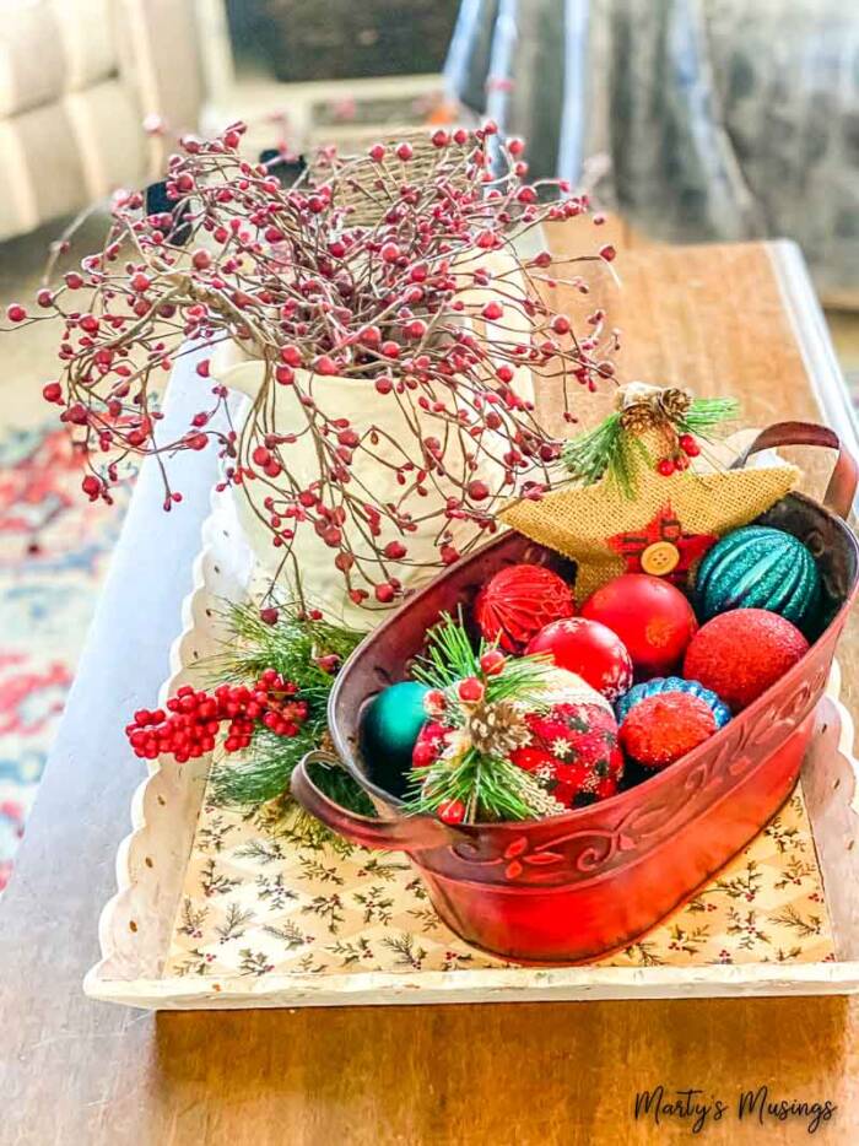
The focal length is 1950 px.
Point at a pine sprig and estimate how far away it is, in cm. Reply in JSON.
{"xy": [312, 684], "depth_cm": 113.6}
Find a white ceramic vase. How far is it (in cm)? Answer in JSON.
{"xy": [362, 473], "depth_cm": 114.5}
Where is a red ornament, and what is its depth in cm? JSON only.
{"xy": [554, 744], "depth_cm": 95.2}
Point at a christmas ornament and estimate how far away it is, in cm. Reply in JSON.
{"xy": [647, 514], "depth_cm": 108.7}
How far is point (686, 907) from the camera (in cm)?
103.5
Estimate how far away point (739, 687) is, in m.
1.02
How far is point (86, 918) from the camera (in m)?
1.07
